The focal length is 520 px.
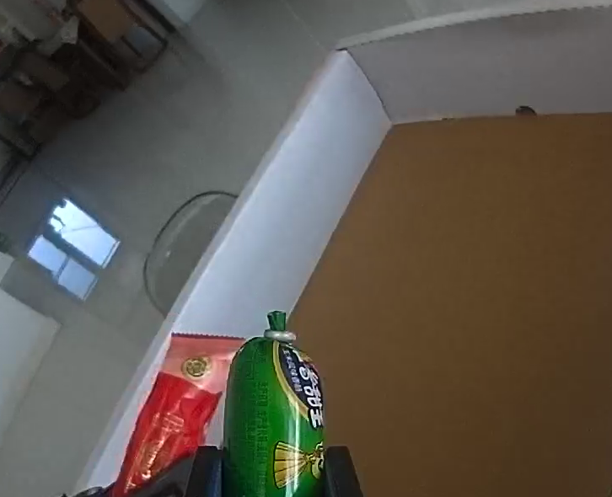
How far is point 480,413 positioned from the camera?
276 millimetres

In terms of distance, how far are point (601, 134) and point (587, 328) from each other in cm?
16.6

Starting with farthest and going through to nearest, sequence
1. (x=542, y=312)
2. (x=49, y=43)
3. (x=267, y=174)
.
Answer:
(x=49, y=43) > (x=267, y=174) > (x=542, y=312)

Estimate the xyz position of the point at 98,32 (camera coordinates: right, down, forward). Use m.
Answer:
(-1.520, -1.699, 3.502)

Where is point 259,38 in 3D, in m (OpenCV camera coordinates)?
(-0.236, -1.167, 2.701)

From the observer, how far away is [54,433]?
1.557 metres

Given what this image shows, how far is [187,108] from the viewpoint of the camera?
106.41 inches

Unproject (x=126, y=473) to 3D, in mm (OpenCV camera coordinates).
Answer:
(-84, 103, 215)

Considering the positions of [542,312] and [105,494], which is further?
[542,312]

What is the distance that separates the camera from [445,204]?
15.61 inches

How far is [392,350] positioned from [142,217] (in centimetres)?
202.0

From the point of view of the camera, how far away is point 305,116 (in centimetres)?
42.0

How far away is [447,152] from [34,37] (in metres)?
5.105

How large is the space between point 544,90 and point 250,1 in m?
3.363

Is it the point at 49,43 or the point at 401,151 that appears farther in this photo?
the point at 49,43

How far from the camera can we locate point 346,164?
1.509 feet

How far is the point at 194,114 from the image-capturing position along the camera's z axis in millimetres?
2568

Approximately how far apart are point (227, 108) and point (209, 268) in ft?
7.056

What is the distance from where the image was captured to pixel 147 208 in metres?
2.223

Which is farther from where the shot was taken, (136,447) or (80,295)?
(80,295)

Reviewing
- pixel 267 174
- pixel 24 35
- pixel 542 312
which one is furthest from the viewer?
pixel 24 35

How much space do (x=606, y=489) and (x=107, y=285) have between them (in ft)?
6.670

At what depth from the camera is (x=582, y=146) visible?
349 mm
